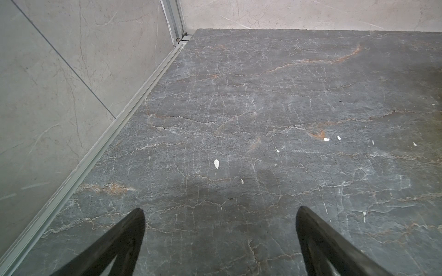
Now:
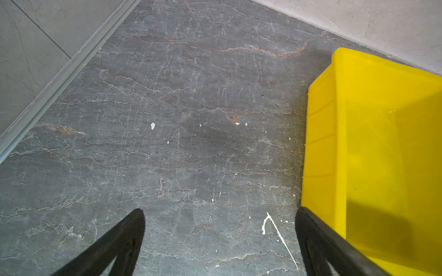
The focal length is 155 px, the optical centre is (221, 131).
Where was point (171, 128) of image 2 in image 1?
[241, 162]
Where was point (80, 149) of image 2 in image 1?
[129, 212]
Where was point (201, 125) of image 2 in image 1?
[278, 150]
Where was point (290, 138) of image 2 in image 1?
[415, 143]
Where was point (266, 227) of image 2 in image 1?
out of view
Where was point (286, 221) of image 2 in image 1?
out of view
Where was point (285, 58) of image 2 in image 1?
[344, 62]
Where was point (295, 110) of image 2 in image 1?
[394, 108]
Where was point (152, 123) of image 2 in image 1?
[216, 160]
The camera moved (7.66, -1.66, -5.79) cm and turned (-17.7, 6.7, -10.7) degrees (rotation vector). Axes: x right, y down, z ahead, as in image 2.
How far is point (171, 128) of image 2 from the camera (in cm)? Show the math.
Match in image 1: (241, 162)
Lens distortion: small
With the camera's turn undone = (241, 162) rotated by (17.7, -6.7, 10.7) degrees = (221, 115)
Parallax in x = 221 - 171 = 50 px
Pixels from centre = 221 - 221 = 0 px
Depth = (focal length * move right - pixels from centre * move ahead) / parallax = (155 * 7.66 - 0 * (-5.79)) / 50 = (1187.3 - 0) / 50 = 1187.3 / 50 = 23.7 cm
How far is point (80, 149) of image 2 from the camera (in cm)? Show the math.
Match in image 1: (129, 212)
Lens distortion: small, but non-square pixels can throw off triangulation
Depth ~ 21.6 cm
